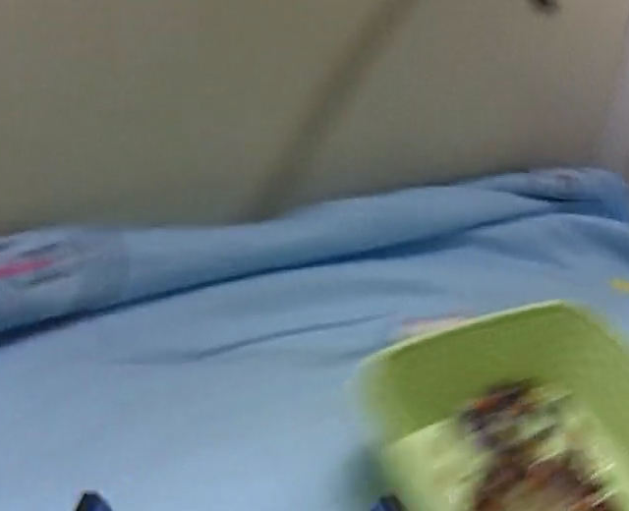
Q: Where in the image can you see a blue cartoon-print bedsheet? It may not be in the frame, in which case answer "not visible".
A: (210, 418)
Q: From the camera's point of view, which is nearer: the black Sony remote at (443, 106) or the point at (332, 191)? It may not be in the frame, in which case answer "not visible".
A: not visible
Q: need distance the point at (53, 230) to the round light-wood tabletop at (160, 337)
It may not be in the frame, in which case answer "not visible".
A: not visible
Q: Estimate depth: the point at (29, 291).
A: About 28.7cm
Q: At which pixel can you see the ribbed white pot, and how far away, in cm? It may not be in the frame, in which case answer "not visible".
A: not visible
